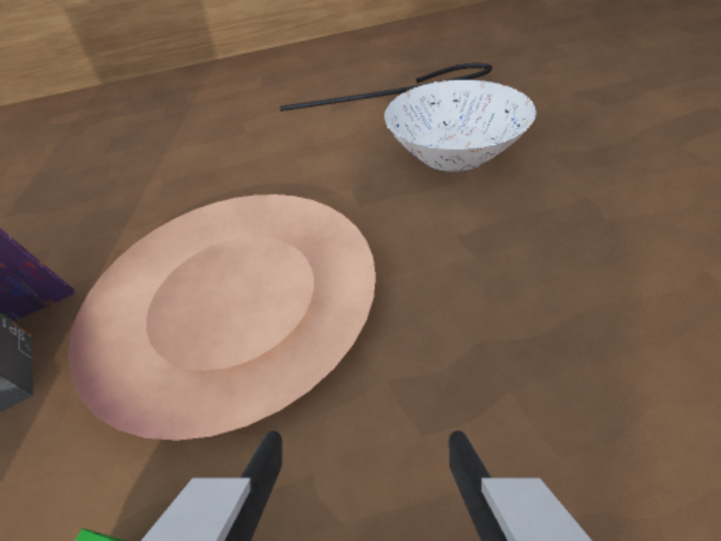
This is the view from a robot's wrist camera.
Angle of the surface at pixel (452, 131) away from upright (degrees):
89
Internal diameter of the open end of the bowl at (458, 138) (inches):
5.8
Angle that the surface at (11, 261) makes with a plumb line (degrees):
10
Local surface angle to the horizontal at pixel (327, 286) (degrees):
18
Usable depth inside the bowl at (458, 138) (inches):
1.5
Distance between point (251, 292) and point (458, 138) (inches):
11.1
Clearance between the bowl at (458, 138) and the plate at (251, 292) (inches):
3.7
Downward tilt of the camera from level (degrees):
47
